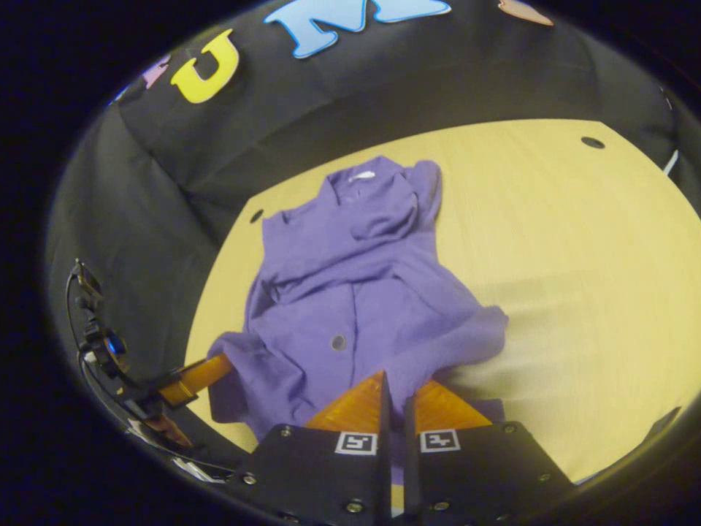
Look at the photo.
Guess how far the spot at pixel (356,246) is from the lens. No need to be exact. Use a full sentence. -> The picture puts the spot at pixel (356,246) at a depth of 11 in.
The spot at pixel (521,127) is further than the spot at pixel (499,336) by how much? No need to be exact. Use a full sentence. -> Along the optical axis, the spot at pixel (521,127) is offset behind the spot at pixel (499,336) by 8 in.
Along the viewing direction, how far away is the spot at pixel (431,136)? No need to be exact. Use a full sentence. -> From the viewpoint of this photo, the spot at pixel (431,136) is 18 in away.
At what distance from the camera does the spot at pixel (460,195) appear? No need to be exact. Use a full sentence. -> The spot at pixel (460,195) sits 12 in from the camera.
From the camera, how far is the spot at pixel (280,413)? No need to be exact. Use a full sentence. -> The picture puts the spot at pixel (280,413) at a depth of 7 in.
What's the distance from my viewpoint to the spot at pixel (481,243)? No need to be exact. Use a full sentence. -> The distance between the lens and the spot at pixel (481,243) is 9 in.
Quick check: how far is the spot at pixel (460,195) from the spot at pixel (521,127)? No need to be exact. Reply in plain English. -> Straight-line distance, the spot at pixel (460,195) to the spot at pixel (521,127): 13 in.
